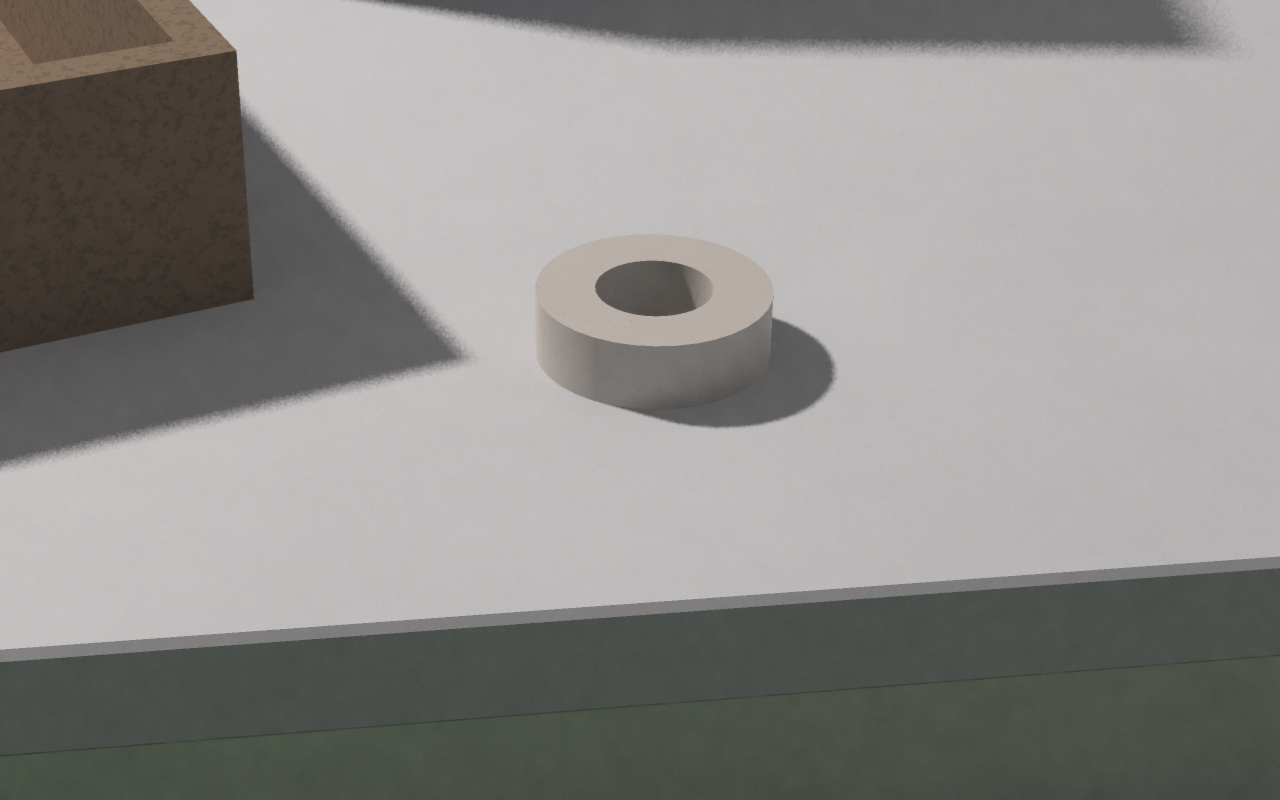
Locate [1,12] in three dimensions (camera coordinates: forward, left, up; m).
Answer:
(0.853, 0.222, 0.135)

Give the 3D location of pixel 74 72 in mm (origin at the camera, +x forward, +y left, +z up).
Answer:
(638, 147, 85)

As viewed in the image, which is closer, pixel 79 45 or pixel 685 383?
pixel 685 383

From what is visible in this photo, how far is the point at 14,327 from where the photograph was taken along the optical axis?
2.166 ft

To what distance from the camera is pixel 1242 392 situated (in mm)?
655

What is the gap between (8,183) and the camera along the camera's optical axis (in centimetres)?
64.0

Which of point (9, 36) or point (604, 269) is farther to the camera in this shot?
point (9, 36)

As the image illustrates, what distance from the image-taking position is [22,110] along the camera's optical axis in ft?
2.08

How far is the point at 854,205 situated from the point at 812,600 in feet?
0.68

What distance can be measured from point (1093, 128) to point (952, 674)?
273 millimetres

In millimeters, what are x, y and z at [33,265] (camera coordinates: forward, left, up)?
(654, 162, 36)

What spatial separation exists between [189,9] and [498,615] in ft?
0.71

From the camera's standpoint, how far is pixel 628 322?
0.64 meters

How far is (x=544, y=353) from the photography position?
655mm

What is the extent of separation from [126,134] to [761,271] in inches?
6.85

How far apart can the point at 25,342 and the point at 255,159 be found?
0.13 meters

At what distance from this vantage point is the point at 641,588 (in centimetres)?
57.2

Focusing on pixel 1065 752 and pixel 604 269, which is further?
pixel 1065 752

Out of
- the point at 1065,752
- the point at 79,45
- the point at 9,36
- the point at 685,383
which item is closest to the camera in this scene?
the point at 685,383

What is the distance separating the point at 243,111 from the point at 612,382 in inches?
8.72

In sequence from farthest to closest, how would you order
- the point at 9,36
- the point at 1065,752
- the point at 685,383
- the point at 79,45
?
1. the point at 1065,752
2. the point at 9,36
3. the point at 79,45
4. the point at 685,383

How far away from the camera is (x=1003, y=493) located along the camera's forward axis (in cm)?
61.0

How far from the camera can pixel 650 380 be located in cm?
63.8
